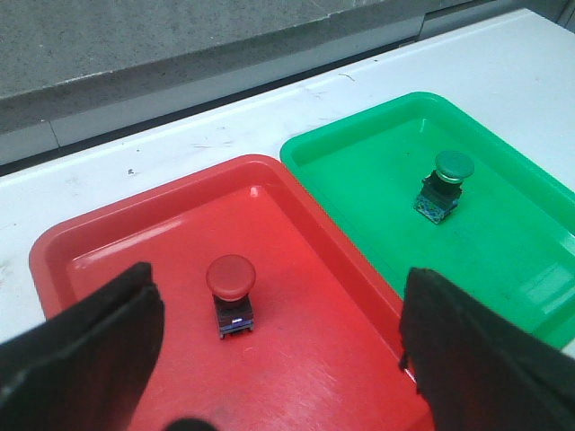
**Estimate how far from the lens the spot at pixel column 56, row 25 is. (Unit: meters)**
Looks like 0.53 meters.

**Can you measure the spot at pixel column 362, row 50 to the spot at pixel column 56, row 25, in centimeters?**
Roughly 43 centimeters in a straight line.

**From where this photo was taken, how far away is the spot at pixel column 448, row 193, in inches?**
Roughly 18 inches from the viewpoint.

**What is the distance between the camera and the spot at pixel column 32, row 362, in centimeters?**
About 6 centimeters from the camera.

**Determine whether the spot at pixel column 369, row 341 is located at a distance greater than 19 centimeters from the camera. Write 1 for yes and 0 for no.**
1

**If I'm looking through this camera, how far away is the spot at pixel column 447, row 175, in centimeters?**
43 centimeters from the camera.

